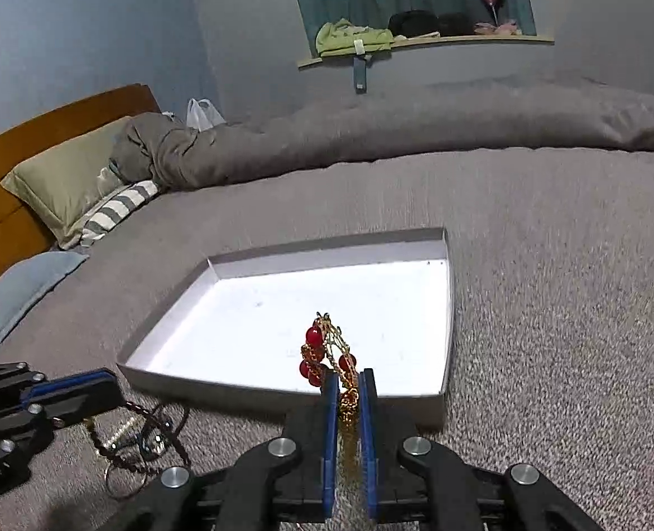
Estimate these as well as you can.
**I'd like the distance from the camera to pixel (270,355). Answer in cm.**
28.0 cm.

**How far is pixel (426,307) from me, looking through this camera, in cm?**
27.5 cm.

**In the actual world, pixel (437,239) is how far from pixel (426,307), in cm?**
7.7 cm.

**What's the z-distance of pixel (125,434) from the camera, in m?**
0.237 m.

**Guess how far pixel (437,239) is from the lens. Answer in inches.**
12.5 in.

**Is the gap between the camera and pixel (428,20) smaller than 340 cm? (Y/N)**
Y.

